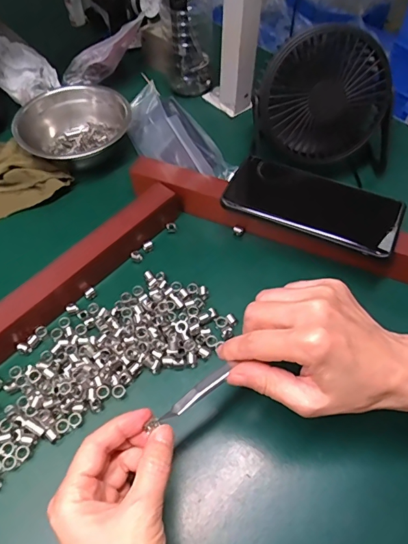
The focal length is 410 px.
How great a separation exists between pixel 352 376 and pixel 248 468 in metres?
0.121

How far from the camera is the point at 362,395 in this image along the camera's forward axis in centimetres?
24.2

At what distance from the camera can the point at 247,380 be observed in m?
0.255

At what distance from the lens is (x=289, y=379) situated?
252mm

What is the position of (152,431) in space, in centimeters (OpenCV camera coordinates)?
(-3.2, 9.9, 25.7)

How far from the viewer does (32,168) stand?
0.447 metres

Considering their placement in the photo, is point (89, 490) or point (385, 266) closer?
point (89, 490)

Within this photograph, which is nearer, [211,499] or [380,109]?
[211,499]

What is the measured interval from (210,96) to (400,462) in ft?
1.543

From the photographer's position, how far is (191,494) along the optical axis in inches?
11.59

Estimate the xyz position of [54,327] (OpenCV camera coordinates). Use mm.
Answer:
(-131, 48, 363)

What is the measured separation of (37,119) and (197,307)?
0.282 metres

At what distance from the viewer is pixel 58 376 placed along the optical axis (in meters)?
0.333

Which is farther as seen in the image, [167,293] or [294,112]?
[294,112]

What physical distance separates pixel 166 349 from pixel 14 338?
131mm

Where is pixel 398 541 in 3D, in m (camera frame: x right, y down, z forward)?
(0.133, 0.183, 0.281)

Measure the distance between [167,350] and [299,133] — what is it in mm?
261

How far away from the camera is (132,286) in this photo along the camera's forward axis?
38.7 centimetres

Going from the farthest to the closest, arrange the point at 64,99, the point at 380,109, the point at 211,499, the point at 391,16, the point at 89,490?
the point at 391,16 > the point at 64,99 > the point at 380,109 > the point at 211,499 > the point at 89,490

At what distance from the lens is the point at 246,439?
0.314 meters

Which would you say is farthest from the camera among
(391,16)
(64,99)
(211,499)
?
(391,16)

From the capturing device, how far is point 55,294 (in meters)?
0.375

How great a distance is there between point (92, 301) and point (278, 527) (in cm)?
23.4
